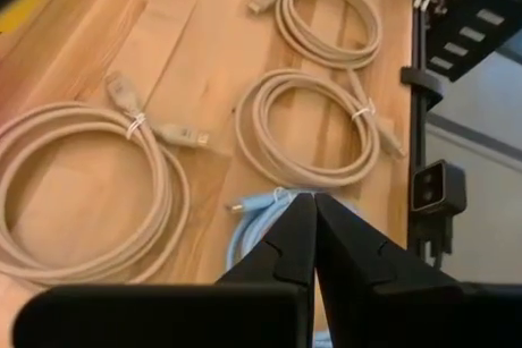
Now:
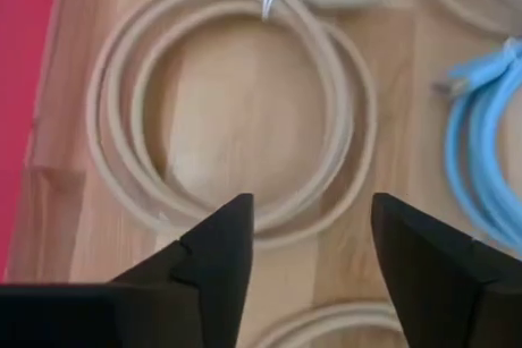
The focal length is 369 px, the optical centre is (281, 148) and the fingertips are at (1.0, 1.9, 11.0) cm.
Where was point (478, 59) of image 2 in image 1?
[256, 194]
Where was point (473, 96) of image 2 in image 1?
[252, 219]
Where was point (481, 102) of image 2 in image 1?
[253, 223]
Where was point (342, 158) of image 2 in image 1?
[153, 239]
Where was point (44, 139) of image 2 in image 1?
out of view
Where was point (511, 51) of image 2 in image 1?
[275, 194]
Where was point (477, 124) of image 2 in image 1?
[247, 236]
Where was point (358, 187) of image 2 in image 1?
[159, 264]
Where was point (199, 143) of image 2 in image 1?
[49, 212]
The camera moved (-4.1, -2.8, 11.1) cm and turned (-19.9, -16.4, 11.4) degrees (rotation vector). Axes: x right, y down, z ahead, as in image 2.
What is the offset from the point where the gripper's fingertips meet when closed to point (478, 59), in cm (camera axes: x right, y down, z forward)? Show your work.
In image 1: (256, 194)
Lens distortion: small
With the camera's turn undone = (256, 194) rotated by (19.9, 16.4, -11.4) degrees = (361, 57)
Shift in x = 361 − 478 = -117 px
Pixels from centre = 361 − 281 = 80 px
Depth = (focal length × move right − pixels from centre × move ahead) / shift = (369 × (-4.1) − 80 × 11.1) / (-117) = (-1512.9 − 888) / (-117) = -2400.9 / (-117) = 20.5 cm
Right of the camera = (x − centre x) × depth / focal length = (478 − 281) × 20.5 / 369 = 10.9 cm
Down from the camera = (y − centre y) × depth / focal length = (59 − 148) × 20.5 / 369 = -4.9 cm
Offset = (right, down, depth) − fingertips = (10.9, -4.9, 20.5) − (1.0, 1.9, 11.0) = (9.9, -6.8, 9.5) cm
Between the fingers? no
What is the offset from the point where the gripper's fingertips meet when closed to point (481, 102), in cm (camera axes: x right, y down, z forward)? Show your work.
In image 1: (253, 223)
Lens distortion: small
With the camera's turn undone = (253, 223) rotated by (19.9, 16.4, -11.4) degrees = (363, 87)
Shift in x = 363 − 481 = -118 px
Pixels from centre = 363 − 281 = 82 px
Depth = (focal length × move right − pixels from centre × move ahead) / shift = (369 × (-4.1) − 82 × 11.1) / (-118) = (-1512.9 − 910.2) / (-118) = -2423.1 / (-118) = 20.5 cm
Right of the camera = (x − centre x) × depth / focal length = (481 − 281) × 20.5 / 369 = 11.1 cm
Down from the camera = (y − centre y) × depth / focal length = (102 − 148) × 20.5 / 369 = -2.6 cm
Offset = (right, down, depth) − fingertips = (11.1, -2.6, 20.5) − (1.0, 1.9, 11.0) = (10.1, -4.5, 9.5) cm
Between the fingers? no
